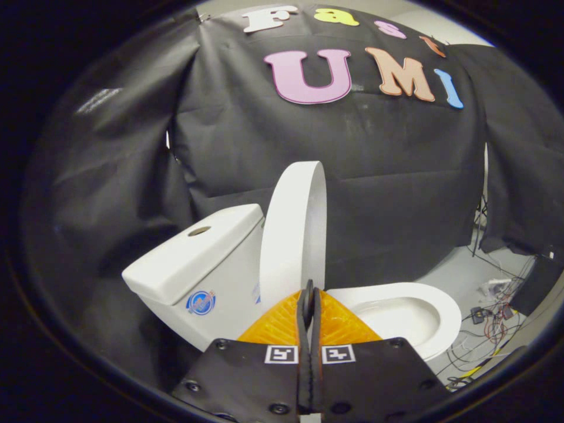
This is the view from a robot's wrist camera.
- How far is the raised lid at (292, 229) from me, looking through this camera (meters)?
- 0.136 meters
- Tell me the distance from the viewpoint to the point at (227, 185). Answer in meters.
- 0.618 meters
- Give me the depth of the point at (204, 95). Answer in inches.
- 20.5 inches
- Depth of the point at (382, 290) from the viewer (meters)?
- 0.409 meters
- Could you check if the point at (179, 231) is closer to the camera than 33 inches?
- Yes
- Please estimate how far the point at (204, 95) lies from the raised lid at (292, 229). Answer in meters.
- 0.688 meters
